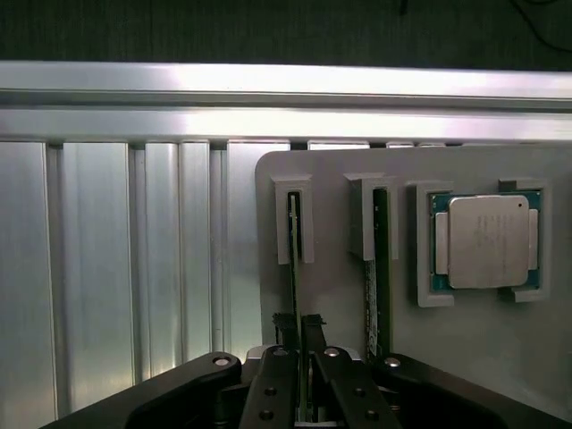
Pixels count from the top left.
How far off is the grey holder at x=473, y=357 from the slatted counter at x=107, y=267? In inches, please. Round it. Write numbers in words. Seven inches
what depth is the slatted counter at x=107, y=267 at
In inches, please. Round it. Write numbers in words. Seven inches
I'd like the distance from the camera to the grey holder at x=473, y=357. In inches, please. Round it. Write numbers in words. Seven inches
From where the camera sits, does the spot at x=536, y=20 lie nearer than the spot at x=382, y=304? (yes/no) No
What's the length of the vector from the spot at x=435, y=201 to the spot at x=536, y=20? In inches, please. Round it. Write numbers in words. Forty-eight inches
Compute the norm of the vector from the spot at x=382, y=304 to the spot at x=401, y=163. In inches, please. Round it. Write numbers in words. Three inches
how far apart the spot at x=506, y=134 and the spot at x=90, y=225
In inches, please. Round it. Write numbers in words. Eight inches
